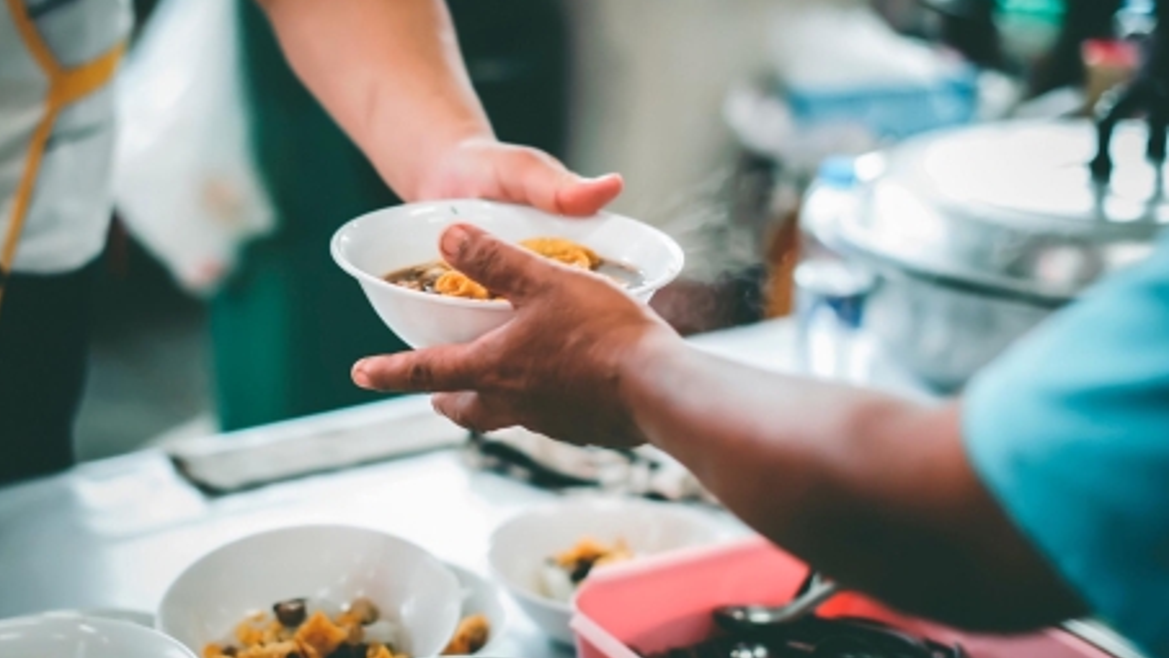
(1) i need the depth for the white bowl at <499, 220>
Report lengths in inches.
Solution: 37.4 inches.
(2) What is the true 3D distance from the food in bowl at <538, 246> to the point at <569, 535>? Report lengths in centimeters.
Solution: 23.0 centimeters.
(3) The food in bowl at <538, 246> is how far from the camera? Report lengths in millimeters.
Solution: 913 millimeters.
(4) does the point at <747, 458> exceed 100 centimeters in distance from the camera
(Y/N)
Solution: N.
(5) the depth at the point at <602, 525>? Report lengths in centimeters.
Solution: 109.2 centimeters.
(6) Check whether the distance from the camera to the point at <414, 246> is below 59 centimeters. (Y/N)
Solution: N.
